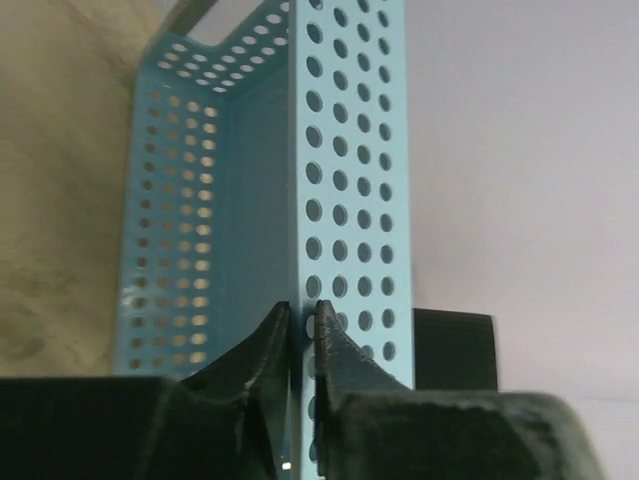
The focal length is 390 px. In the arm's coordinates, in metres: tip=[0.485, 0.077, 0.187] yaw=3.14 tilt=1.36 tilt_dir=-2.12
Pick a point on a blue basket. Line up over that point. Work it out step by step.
Blue basket: pixel (267, 189)
Going straight down, the gripper lands at: (13, 307)
Gap right in the image ≈ 0.070 m
Gap up in the image ≈ 0.073 m
Image right, in the arm's axes = (cos(yaw), sin(yaw)) = (cos(3.14), sin(3.14)) = (-1.000, 0.002)
Image up, in the arm's axes = (-sin(yaw), cos(yaw)) = (-0.002, -1.000)
Move = gap right × image right + gap up × image up = 0.070 × (-1.000, 0.002) + 0.073 × (-0.002, -1.000) = (-0.070, -0.073) m
Target = tip + move = (0.485, 0.077) + (-0.070, -0.073) = (0.415, 0.004) m
Length of the move = √((-0.070)² + (-0.073)²) = 0.101 m
Lined up before moving (within 0.02 m)? 0.101 ≥ 0.02, so no
